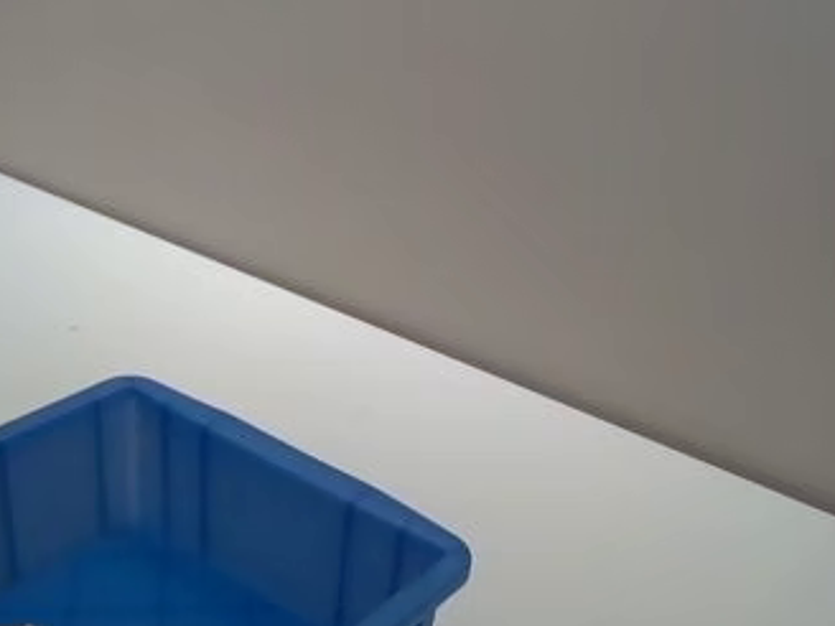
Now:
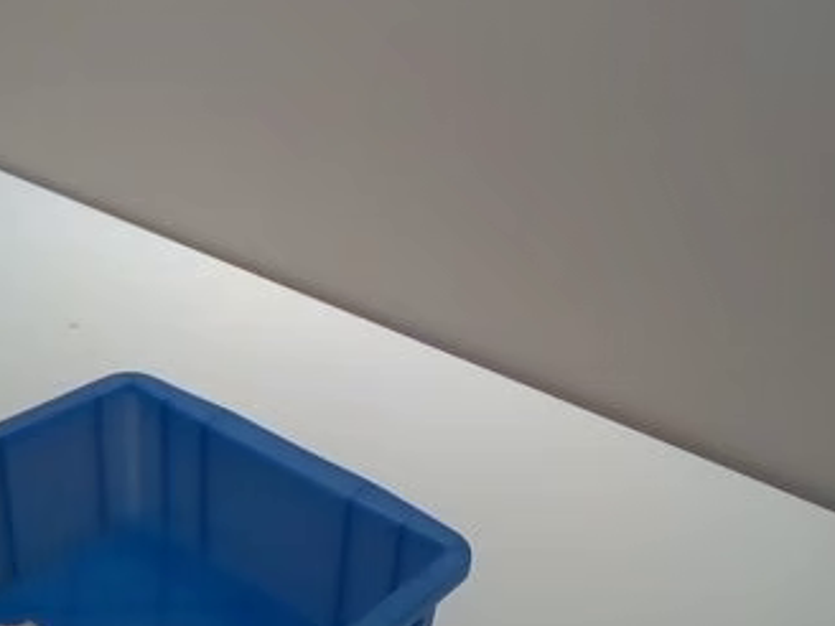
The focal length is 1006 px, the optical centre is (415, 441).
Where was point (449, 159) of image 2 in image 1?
[448, 162]
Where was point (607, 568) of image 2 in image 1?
[606, 571]
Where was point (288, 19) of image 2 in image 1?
[288, 22]
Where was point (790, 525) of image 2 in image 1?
[789, 528]
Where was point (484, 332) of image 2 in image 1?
[483, 335]
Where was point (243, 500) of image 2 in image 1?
[242, 503]
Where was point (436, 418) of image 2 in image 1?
[435, 421]
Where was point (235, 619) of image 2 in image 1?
[235, 622]
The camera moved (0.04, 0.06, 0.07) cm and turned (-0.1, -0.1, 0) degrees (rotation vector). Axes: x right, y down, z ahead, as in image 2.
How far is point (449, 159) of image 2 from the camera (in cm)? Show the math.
Match in image 1: (448, 162)
Lens distortion: small
Corrected for the turn = (448, 162) rotated by (0.1, 0.1, 0) degrees = (450, 160)
Disparity in x = 450 − 449 = 1 px, too small to triangulate
Depth ≈ 58.7 cm
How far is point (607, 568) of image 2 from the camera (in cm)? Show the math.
Match in image 1: (606, 571)
Lens distortion: small
Corrected for the turn = (606, 571) rotated by (0.1, 0.1, 0) degrees = (608, 569)
Disparity in x = 608 − 607 = 1 px, too small to triangulate
Depth ≈ 46.6 cm
